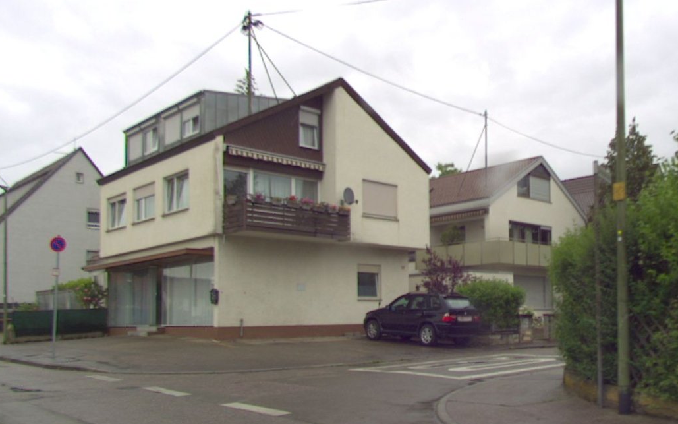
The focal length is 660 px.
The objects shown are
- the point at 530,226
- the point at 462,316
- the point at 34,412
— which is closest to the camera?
the point at 34,412

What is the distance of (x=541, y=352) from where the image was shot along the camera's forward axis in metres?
21.9

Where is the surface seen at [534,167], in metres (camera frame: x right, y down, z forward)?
(10.58, -2.41, 34.80)

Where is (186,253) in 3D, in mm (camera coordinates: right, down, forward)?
(-4879, 1363, 22490)

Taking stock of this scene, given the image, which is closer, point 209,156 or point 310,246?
point 209,156

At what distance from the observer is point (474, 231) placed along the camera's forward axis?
34425 mm

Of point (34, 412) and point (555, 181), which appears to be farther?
point (555, 181)

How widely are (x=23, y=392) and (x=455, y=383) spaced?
7.91m

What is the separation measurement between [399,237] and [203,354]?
9830mm

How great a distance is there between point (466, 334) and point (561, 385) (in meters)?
10.4

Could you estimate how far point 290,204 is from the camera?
2252 cm

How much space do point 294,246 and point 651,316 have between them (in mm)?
18269

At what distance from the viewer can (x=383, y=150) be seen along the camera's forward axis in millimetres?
26511

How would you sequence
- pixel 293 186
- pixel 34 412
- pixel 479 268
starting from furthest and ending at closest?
pixel 479 268
pixel 293 186
pixel 34 412

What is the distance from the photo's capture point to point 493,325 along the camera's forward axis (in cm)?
2210

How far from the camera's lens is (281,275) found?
2417 cm

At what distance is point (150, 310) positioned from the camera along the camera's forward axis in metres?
27.2

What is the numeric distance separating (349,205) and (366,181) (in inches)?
62.1

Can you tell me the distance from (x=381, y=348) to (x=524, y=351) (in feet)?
16.0

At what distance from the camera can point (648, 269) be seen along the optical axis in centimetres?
732

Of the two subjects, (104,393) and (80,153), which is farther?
(80,153)

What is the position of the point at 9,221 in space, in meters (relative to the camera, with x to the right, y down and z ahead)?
(-21.02, 0.79, 46.88)

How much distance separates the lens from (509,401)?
21933 millimetres
